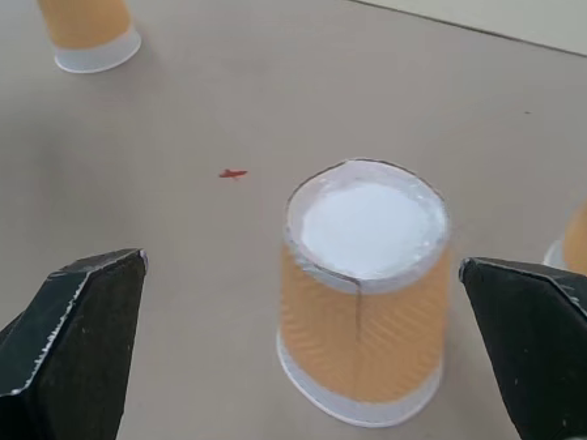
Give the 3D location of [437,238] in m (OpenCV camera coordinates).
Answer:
(0.045, 0.006, 0.165)

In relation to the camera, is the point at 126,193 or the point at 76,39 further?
the point at 76,39

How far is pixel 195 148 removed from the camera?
33.8 cm

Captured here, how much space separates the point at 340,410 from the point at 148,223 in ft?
0.499

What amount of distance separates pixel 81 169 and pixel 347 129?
174 mm

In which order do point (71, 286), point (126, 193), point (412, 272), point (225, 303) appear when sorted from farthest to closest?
1. point (126, 193)
2. point (225, 303)
3. point (412, 272)
4. point (71, 286)

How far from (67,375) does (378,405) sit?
159 millimetres

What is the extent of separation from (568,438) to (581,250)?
0.568 feet

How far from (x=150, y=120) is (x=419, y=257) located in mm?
259

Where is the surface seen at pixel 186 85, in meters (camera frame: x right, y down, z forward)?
(-0.081, -0.102, 0.391)

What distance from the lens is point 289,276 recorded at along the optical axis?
0.177m

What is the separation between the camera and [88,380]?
6.7 cm

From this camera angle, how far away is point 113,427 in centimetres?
7.6

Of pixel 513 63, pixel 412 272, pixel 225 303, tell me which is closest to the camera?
pixel 412 272

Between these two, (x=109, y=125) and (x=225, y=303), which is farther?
(x=109, y=125)

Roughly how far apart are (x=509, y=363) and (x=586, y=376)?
0.020 metres

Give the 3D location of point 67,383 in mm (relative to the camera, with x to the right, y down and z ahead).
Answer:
(-28, 20, 62)

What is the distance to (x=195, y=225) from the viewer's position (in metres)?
0.289

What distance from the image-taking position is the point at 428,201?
0.575ft

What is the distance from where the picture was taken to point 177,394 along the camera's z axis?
0.712ft

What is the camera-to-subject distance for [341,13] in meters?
0.452

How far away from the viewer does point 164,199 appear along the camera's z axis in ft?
1.002

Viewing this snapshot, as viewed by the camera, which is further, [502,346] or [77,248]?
[77,248]
